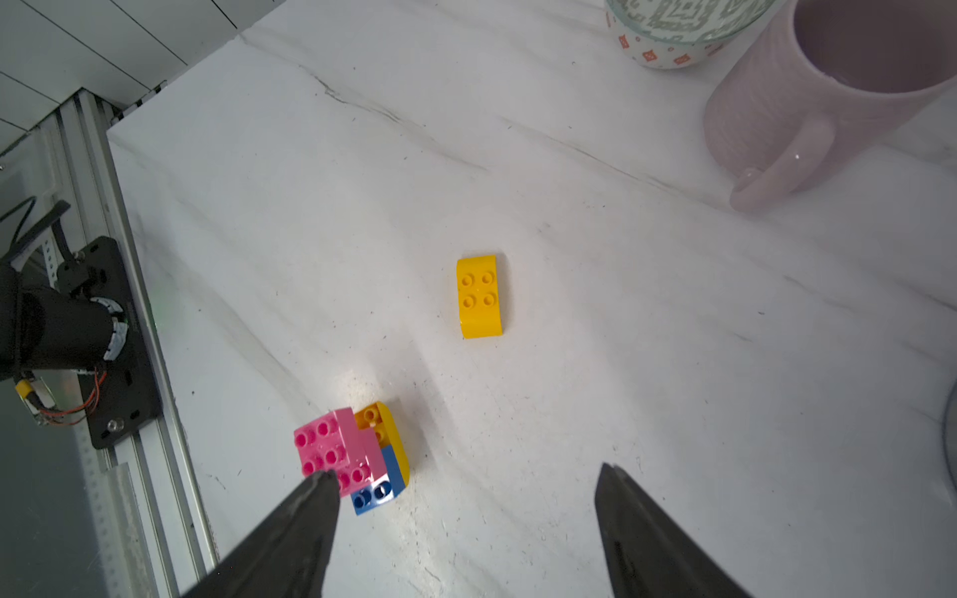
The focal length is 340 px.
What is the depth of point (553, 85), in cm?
30.3
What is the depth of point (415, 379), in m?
0.28
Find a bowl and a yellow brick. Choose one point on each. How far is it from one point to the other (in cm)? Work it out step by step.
Bowl: pixel (669, 44), depth ≈ 24.3 cm
Yellow brick: pixel (480, 316), depth ≈ 26.0 cm
Gap in the image plane ≈ 23.0 cm
Depth gap = 26.0 − 24.3 = 1.7 cm
Distance = √(gap in the image plane² + depth gap²) = √(23.0² + 1.7²) = 23.1 cm
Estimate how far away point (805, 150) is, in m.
0.19
